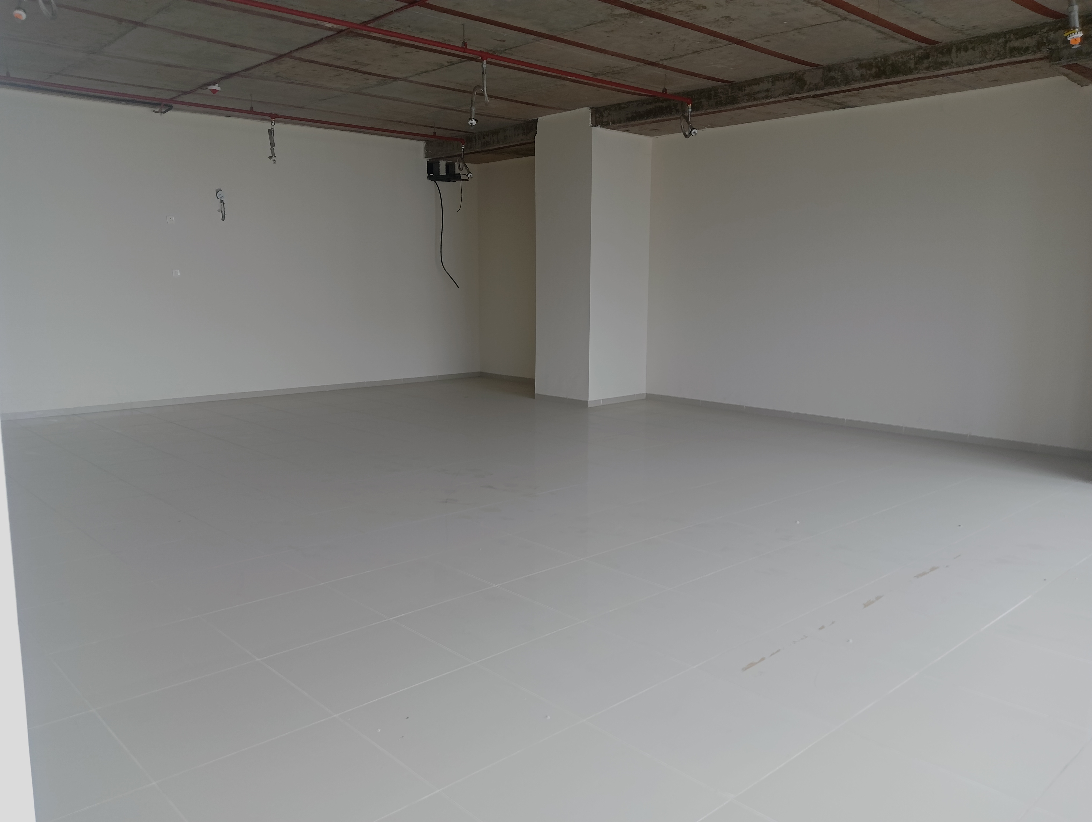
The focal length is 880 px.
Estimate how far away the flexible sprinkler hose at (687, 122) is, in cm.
815.0
